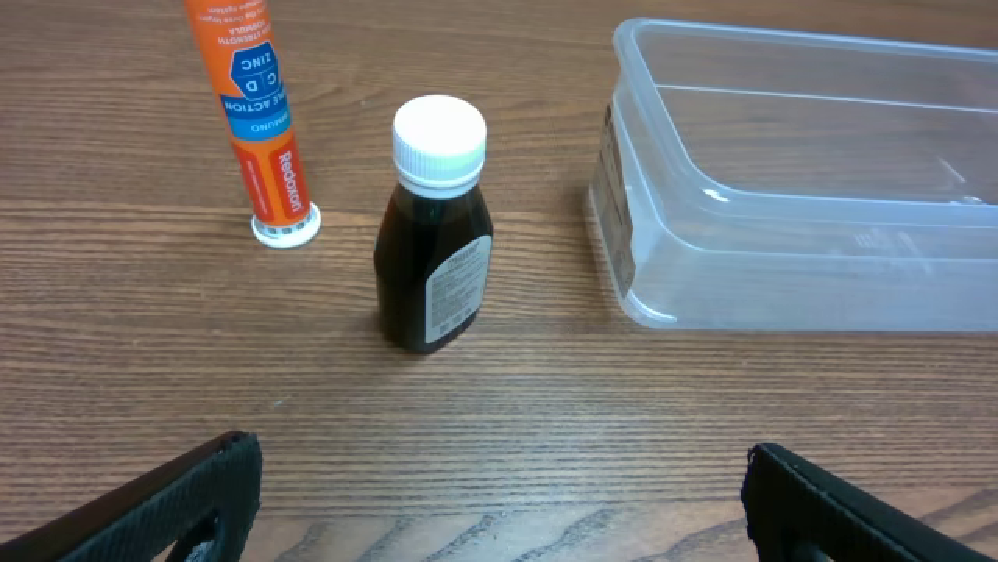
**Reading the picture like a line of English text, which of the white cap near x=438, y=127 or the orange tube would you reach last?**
The white cap.

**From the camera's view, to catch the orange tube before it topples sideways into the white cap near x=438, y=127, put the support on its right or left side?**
Right.

